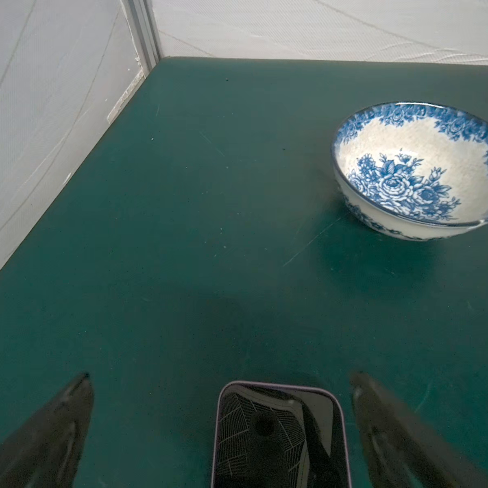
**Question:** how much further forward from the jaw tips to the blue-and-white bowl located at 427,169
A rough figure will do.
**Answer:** about 17 cm

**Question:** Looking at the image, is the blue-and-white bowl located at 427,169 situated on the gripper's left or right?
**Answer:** right

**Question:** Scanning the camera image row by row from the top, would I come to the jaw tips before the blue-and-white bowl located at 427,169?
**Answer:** no

